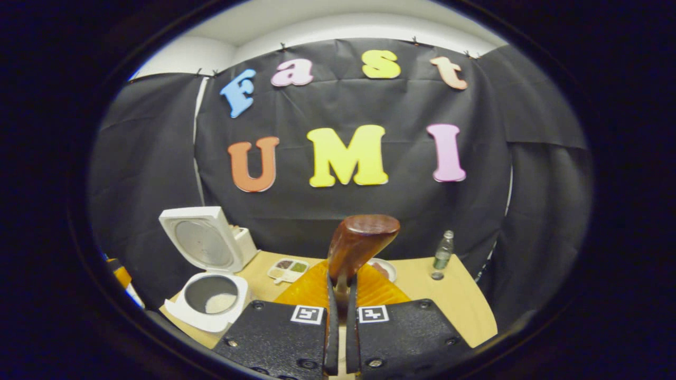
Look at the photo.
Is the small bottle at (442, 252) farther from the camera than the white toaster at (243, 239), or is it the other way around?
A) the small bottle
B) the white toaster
B

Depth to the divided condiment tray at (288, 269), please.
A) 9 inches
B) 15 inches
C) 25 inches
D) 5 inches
C

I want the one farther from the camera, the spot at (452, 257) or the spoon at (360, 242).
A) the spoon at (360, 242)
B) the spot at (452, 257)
B

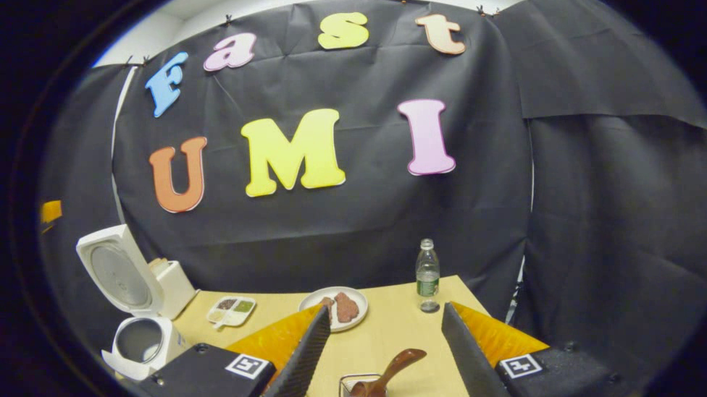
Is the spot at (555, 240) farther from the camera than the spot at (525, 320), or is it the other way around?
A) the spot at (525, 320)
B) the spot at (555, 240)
A

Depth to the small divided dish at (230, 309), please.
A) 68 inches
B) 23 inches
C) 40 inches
B

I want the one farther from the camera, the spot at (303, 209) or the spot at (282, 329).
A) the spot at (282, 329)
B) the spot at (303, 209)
B

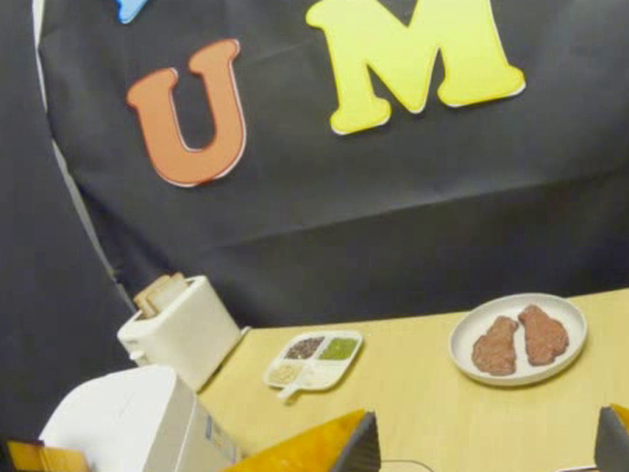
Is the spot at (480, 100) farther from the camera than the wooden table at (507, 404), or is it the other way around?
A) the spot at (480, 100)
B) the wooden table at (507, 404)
A

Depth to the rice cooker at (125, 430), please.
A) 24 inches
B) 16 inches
B

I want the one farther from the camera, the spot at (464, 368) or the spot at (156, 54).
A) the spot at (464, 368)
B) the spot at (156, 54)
B

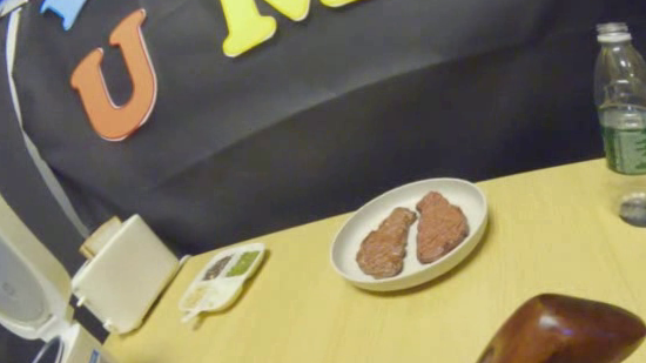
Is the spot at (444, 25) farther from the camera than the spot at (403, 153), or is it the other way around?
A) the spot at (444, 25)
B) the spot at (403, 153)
B

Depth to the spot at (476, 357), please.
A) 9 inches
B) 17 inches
A

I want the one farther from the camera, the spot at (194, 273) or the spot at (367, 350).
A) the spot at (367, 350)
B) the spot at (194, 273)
B

